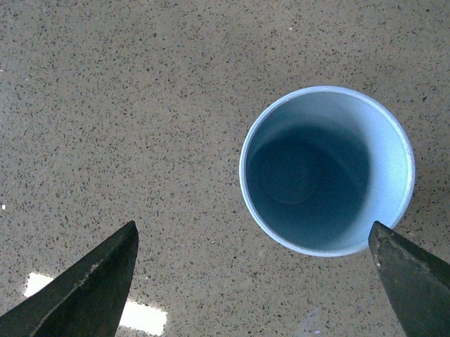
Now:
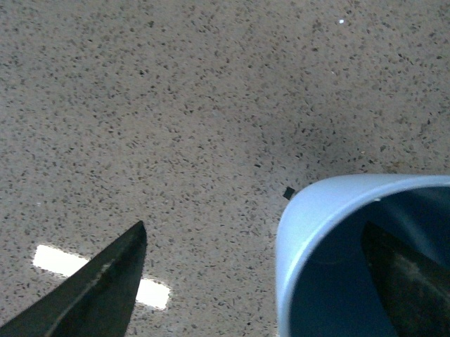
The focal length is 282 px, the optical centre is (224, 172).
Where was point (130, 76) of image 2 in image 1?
[139, 72]
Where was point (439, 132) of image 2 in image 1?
hidden
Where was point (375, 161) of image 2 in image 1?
hidden
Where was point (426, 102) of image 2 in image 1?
[354, 82]
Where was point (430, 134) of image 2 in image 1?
hidden
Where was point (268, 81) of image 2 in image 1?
[241, 71]
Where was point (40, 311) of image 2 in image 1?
on the gripper
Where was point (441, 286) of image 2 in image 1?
on the gripper
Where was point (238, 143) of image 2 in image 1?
[221, 117]
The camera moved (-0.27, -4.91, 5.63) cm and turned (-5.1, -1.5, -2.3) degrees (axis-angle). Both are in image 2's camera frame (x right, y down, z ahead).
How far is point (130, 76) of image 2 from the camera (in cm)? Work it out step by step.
In image 1: (139, 72)
Lens distortion: small
With the camera's turn undone = (139, 72) rotated by (5.1, 1.5, 2.3) degrees = (149, 40)
Shift in y = 40 − 76 = -36 px
Pixels from centre = 40 − 172 = -132 px
Depth = (focal length × move down − pixels from centre × move ahead) / shift = (282 × (-4.91) − (-132) × 5.63) / (-36) = (-1384.62 − (-743.16)) / (-36) = -641.46 / (-36) = 17.8 cm
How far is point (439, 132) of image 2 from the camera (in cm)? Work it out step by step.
In image 1: hidden, so can't triangulate
Depth by eye ≈ 16.4 cm
